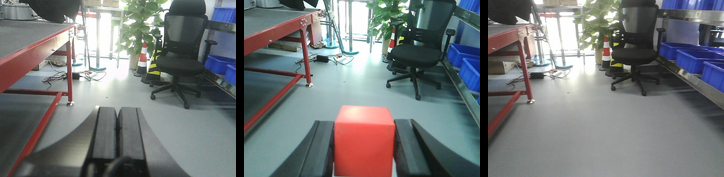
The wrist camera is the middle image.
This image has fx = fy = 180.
3D distance between the magnetic block at (364, 138) and the spot at pixel (338, 31) ... 2.77 m.
the spot at pixel (344, 71) depth (from camera) ... 2.50 m.
the spot at pixel (437, 124) minus the magnetic block at (364, 138) depth ... 1.55 m.
